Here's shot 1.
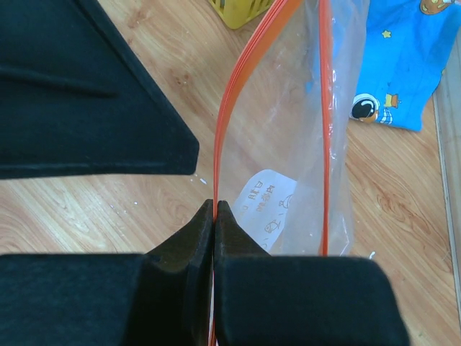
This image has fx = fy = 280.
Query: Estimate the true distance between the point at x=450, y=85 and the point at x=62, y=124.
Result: Around 42.6 cm.
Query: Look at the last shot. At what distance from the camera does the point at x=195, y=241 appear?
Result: Around 8.9 cm.
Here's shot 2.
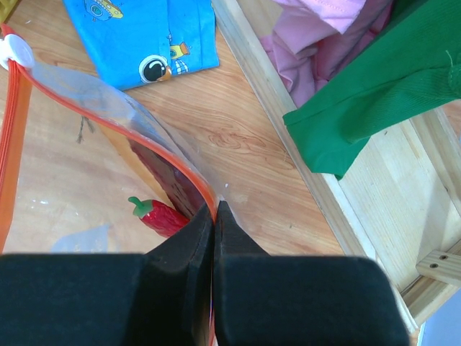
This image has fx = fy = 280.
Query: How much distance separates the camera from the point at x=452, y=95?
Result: Around 13.7 cm.
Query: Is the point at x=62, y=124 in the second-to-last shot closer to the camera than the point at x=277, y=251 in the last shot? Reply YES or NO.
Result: YES.
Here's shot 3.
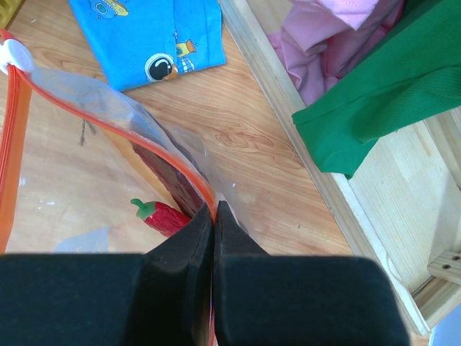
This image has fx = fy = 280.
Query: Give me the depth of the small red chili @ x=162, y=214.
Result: Around 34.2 cm.
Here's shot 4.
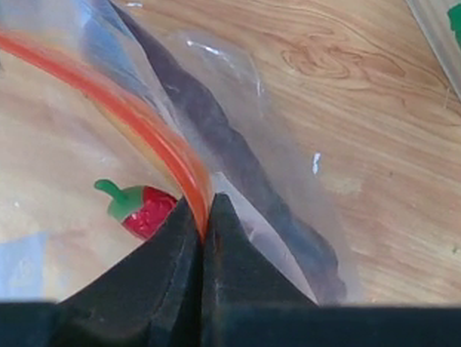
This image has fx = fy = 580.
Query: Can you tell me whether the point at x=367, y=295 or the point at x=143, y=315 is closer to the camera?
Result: The point at x=143, y=315.
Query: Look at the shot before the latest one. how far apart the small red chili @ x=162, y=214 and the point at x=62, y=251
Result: Around 12.2 cm.
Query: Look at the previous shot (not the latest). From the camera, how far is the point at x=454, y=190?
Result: Around 45.9 cm.
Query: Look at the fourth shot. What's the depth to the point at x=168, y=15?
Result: Around 36.0 cm.
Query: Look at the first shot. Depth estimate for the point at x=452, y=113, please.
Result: Around 33.9 cm.
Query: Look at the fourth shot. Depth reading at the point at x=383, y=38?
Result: Around 37.6 cm.
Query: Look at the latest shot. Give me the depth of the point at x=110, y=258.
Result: Around 36.0 cm.
